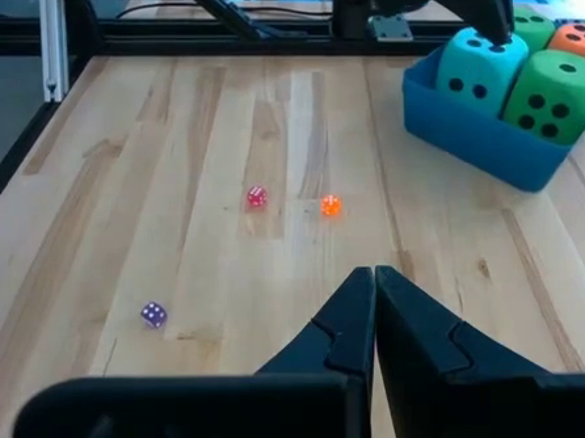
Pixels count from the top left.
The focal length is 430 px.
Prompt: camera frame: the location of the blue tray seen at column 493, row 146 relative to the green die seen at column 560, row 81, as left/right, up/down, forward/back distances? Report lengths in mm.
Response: Left 65 mm, then down 63 mm, then forward 5 mm

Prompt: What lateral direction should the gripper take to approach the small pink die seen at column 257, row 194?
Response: Left

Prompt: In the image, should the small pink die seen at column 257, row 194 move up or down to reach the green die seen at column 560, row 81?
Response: Up

